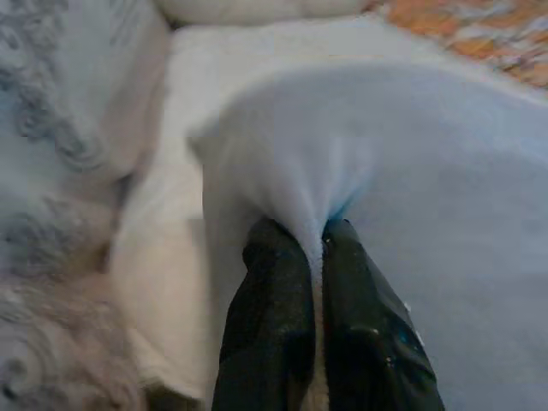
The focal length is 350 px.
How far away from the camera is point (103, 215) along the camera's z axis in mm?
427

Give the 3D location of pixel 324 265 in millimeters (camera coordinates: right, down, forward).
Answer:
(10, 12, 74)

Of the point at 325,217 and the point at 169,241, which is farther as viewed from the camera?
the point at 169,241

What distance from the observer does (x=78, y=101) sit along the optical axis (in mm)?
434

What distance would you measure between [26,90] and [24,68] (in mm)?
26

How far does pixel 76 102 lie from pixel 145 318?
28.5 centimetres

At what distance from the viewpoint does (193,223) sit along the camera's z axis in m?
0.427

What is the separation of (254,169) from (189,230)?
0.344 m

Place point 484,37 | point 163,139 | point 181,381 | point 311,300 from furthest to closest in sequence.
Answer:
point 484,37 → point 163,139 → point 181,381 → point 311,300

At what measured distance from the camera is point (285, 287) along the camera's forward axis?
0.066 m

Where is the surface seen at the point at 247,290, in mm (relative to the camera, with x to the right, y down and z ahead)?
(-6, 16, 66)

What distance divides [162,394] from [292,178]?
0.955 feet

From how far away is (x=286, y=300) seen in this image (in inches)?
2.51

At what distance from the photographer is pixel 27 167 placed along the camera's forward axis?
11.95 inches

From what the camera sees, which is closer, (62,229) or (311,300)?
(311,300)

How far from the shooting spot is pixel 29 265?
0.276 meters

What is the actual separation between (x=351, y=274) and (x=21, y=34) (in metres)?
0.439

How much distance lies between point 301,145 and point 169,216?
0.375 meters

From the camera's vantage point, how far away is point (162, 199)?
46.5 centimetres

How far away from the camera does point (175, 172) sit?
0.520 meters

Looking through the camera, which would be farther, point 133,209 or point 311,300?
point 133,209

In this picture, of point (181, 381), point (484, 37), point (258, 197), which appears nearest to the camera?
point (258, 197)

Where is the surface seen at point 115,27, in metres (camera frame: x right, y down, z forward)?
(-0.297, -0.332, 0.639)
